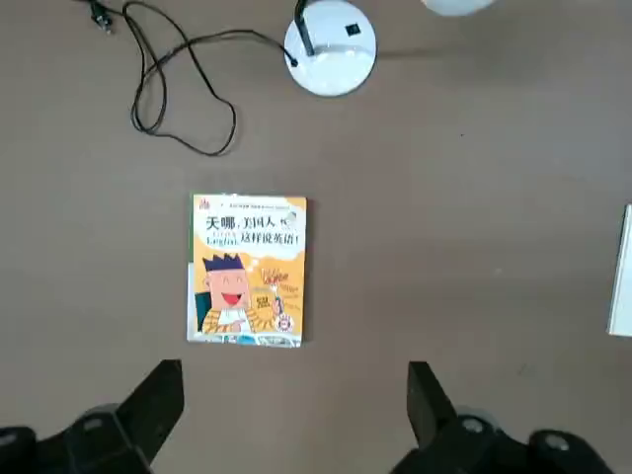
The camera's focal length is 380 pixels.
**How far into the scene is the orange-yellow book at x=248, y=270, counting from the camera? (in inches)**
about 23.7 in

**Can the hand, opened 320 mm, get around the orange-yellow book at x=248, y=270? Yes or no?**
yes

